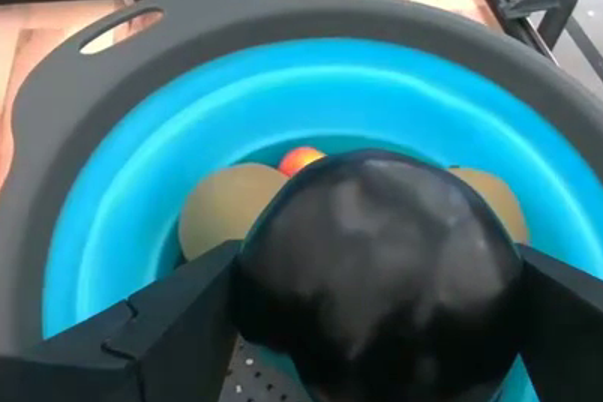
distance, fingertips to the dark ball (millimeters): 29
